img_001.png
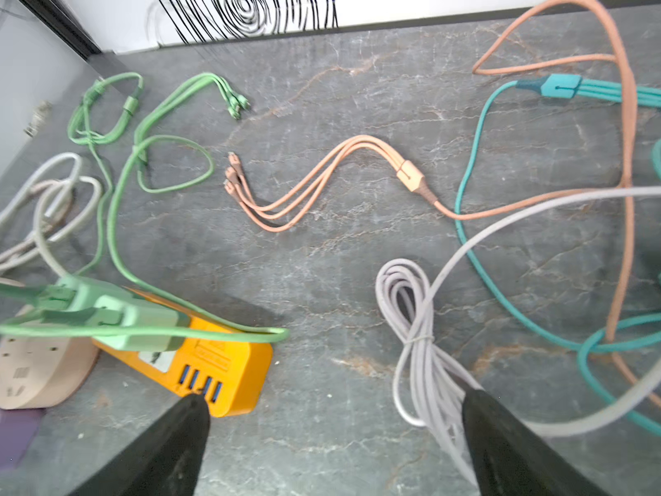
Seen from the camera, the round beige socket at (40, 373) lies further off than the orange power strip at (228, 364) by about 0.055 meters.
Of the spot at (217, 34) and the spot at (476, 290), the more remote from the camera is the spot at (217, 34).
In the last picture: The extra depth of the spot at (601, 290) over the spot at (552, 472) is 0.105 meters.
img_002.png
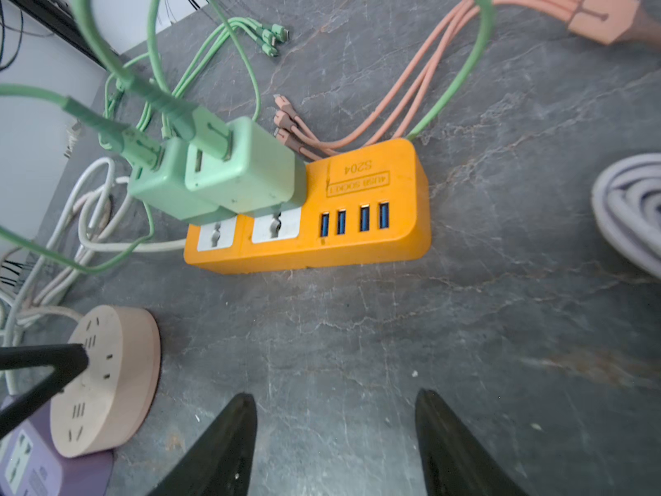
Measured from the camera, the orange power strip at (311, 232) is 0.143 meters away.
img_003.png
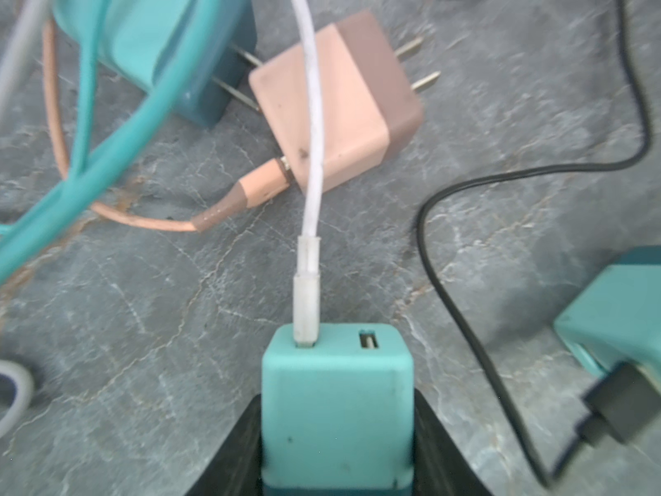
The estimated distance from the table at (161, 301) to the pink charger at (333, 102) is 0.093 meters.
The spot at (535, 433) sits 0.106 meters from the camera.
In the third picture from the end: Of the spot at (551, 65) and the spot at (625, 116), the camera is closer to the spot at (625, 116).
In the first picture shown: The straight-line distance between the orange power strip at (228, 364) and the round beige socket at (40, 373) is 0.194 meters.
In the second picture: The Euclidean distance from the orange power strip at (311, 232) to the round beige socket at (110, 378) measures 0.183 meters.
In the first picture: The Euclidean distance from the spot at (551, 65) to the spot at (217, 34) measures 0.477 meters.
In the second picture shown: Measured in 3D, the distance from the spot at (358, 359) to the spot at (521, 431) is 0.071 meters.
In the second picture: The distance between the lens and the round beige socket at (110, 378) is 0.199 meters.
